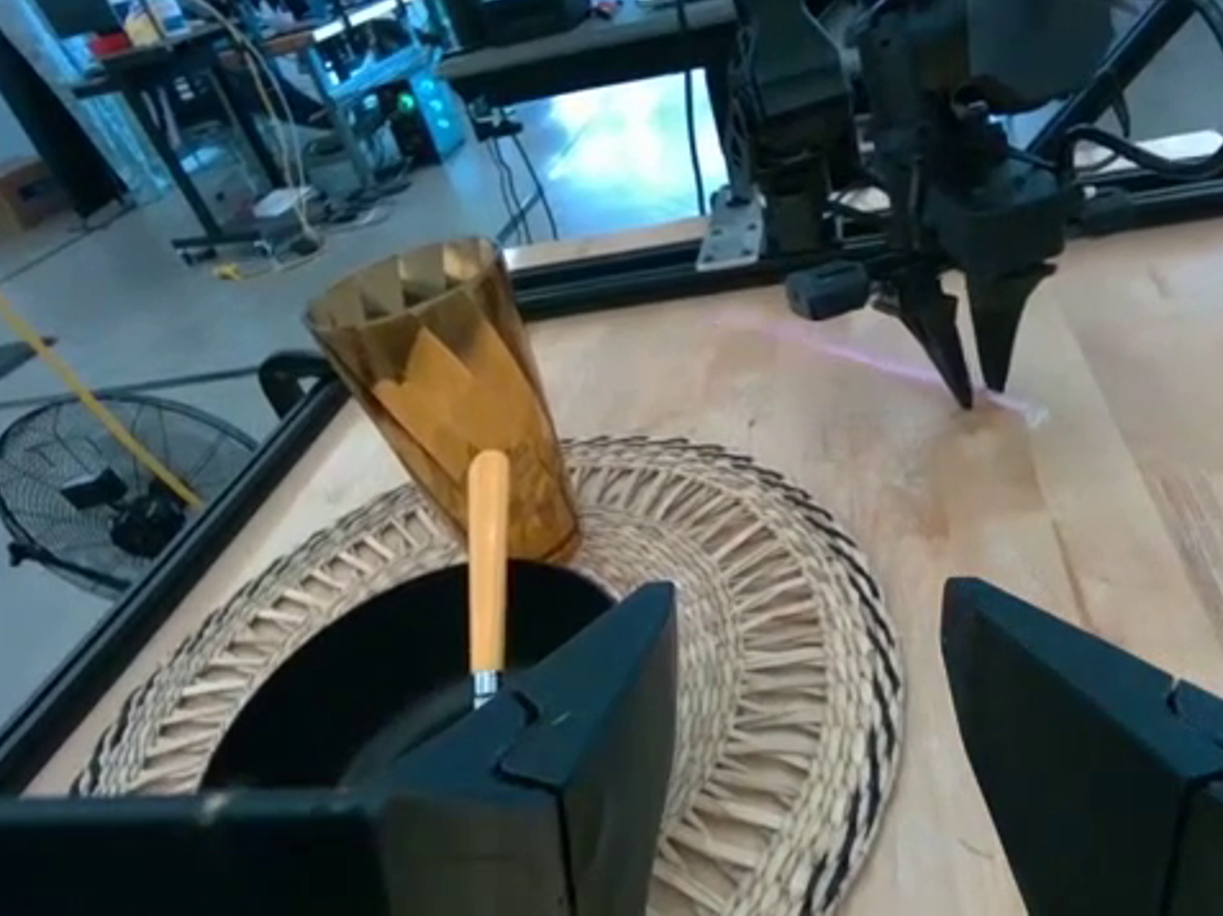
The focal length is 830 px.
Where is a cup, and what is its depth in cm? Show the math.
Pixel: (416, 324)
Endpoints: (385, 435), (542, 388)
Apparent size = √((542 - 385)² + (435 - 388)²) = 164 px
Physical size ≈ 7.2 cm
Depth = focal length · physical size / apparent size = 830 · 7.2 / 164 = 36.4 cm
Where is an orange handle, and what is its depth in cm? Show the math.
Pixel: (490, 468)
Endpoints: (488, 450), (488, 670)
Apparent size = 670 - 450 = 220 px
Physical size ≈ 9.4 cm
Depth = focal length · physical size / apparent size = 830 · 9.4 / 220 = 35.5 cm
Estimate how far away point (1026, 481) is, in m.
0.415
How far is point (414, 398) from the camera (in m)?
0.351
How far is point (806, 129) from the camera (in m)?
0.593
